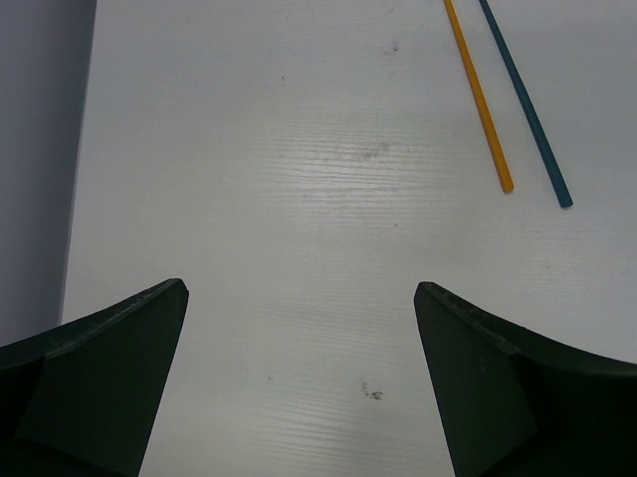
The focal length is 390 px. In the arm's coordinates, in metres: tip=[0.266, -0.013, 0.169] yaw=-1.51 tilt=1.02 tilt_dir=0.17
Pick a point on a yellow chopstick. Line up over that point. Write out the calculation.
Yellow chopstick: pixel (481, 103)
Spot straight below the gripper: (341, 292)
Error right in the image ≈ 0.108 m
Error up in the image ≈ 0.143 m
Image right, in the arm's axes = (cos(yaw), sin(yaw)) = (cos(-1.51), sin(-1.51)) = (0.061, -0.998)
Image up, in the arm's axes = (-sin(yaw), cos(yaw)) = (0.998, 0.061)
Move = error right × image right + error up × image up = 0.108 × (0.061, -0.998) + 0.143 × (0.998, 0.061) = (0.149, -0.099) m
New position = tip + move = (0.266, -0.013) + (0.149, -0.099) = (0.415, -0.112) m
Length of the move = √(0.149² + (-0.099)²) = 0.179 m
Lined up already (within 0.02 m)? 0.179 ≥ 0.02, so no
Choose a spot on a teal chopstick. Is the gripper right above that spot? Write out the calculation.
Teal chopstick: pixel (547, 154)
Spot straight below the gripper: (341, 292)
Error right in the image ≈ 0.153 m
Error up in the image ≈ 0.101 m
Image right, in the arm's axes = (cos(yaw), sin(yaw)) = (cos(-1.51), sin(-1.51)) = (0.061, -0.998)
Image up, in the arm's axes = (-sin(yaw), cos(yaw)) = (0.998, 0.061)
Move = error right × image right + error up × image up = 0.153 × (0.061, -0.998) + 0.101 × (0.998, 0.061) = (0.110, -0.147) m
New position = tip + move = (0.266, -0.013) + (0.110, -0.147) = (0.376, -0.160) m
Length of the move = √(0.110² + (-0.147)²) = 0.184 m
Lined up (within 0.02 m)? 0.184 ≥ 0.02, so no
